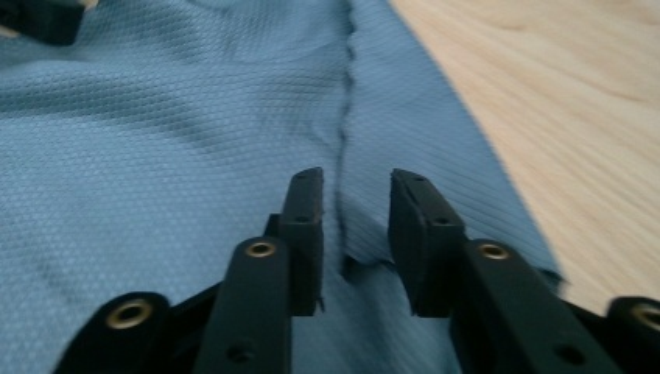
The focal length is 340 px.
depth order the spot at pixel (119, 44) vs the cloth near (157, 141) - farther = the spot at pixel (119, 44)
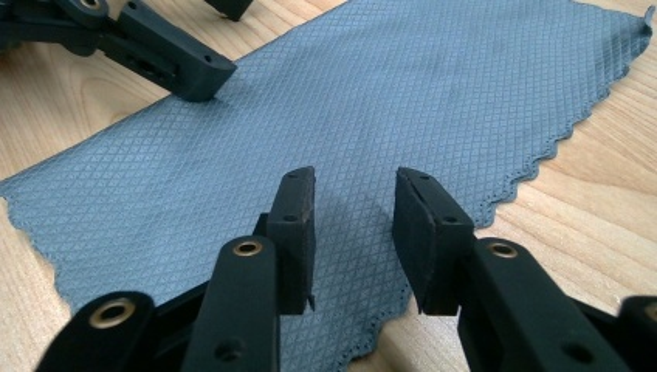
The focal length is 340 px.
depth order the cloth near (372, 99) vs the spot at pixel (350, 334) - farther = the cloth near (372, 99)
